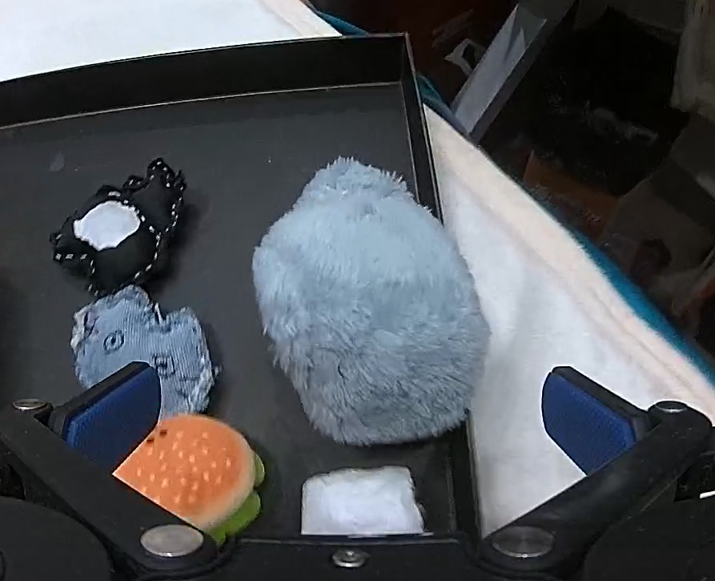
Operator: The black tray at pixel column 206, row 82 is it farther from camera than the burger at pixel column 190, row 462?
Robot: Yes
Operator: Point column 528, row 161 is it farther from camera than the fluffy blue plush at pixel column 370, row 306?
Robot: Yes
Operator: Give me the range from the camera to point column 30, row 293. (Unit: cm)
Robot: 25.3
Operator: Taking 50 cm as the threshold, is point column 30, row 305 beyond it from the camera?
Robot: No
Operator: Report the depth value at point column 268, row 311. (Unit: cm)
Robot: 18.1
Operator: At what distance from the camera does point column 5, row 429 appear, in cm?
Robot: 7.7
